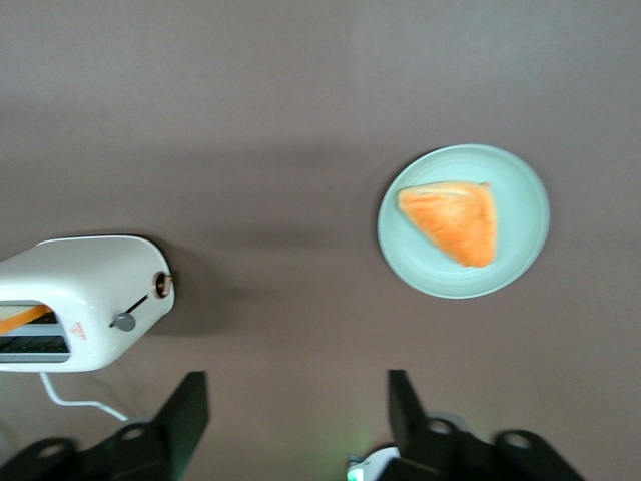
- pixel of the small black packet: no small black packet visible
